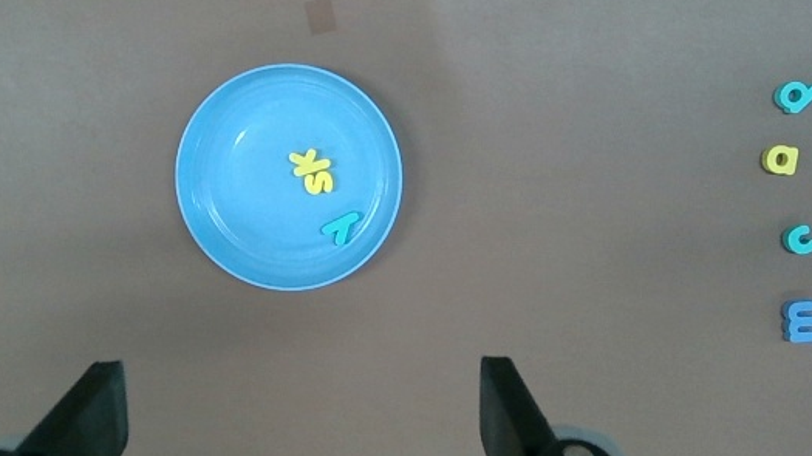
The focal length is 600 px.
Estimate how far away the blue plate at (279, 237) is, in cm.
52.6
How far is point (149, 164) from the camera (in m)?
0.553
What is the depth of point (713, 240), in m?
0.522
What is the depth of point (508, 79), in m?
0.526
